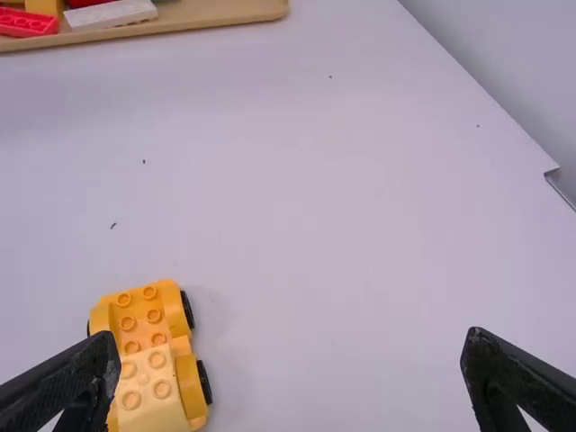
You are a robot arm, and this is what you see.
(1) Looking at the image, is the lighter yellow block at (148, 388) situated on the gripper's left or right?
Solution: Hmm, left.
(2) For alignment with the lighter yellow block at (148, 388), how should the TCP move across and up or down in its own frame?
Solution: You'd move 7.6 cm left and 9.0 cm down.
